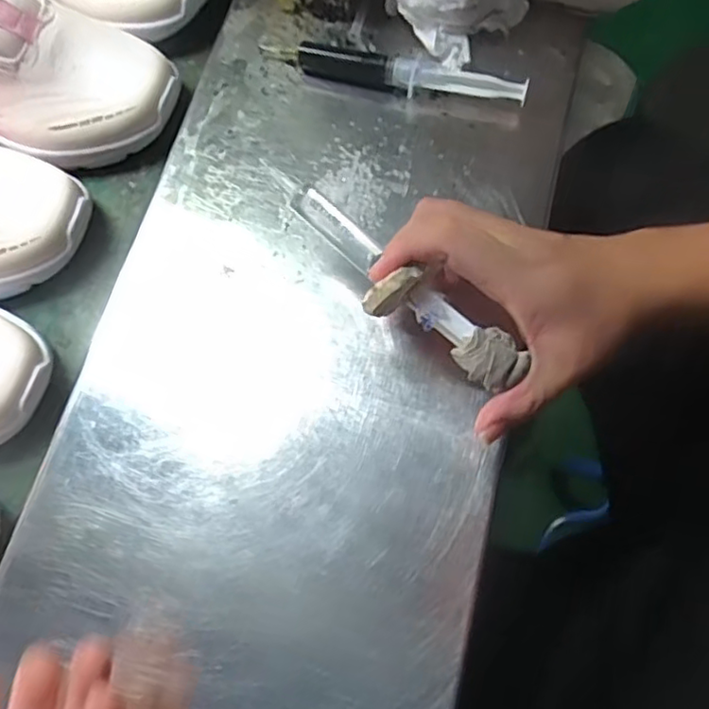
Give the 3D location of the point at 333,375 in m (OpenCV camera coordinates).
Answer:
(-0.012, 0.012, 0.351)

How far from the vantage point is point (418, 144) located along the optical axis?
0.39 metres

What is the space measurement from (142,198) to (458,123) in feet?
0.70

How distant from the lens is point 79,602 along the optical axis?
31.9 cm

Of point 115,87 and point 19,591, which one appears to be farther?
point 115,87

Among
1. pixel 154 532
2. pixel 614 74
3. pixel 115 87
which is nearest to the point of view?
pixel 154 532

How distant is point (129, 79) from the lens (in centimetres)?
40.1

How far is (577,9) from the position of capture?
0.42m

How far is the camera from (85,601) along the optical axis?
31.9 cm

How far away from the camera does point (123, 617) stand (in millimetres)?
316

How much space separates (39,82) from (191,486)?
26.9 centimetres

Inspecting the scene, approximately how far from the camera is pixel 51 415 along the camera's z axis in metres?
0.39

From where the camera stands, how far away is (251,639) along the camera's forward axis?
0.31 m

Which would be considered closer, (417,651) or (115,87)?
(417,651)

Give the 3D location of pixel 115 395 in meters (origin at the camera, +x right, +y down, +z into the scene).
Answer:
(-0.133, 0.023, 0.357)

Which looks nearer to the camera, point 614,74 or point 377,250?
point 377,250

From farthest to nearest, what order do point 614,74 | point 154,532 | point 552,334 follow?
point 614,74 > point 154,532 > point 552,334

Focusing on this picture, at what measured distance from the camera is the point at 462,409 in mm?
342

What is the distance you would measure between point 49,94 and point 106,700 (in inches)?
13.59

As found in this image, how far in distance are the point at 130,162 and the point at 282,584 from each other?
29.4 centimetres

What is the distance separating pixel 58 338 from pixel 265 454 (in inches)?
6.39

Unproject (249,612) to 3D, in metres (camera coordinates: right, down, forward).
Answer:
(-0.052, 0.126, 0.315)

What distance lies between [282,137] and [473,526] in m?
0.26
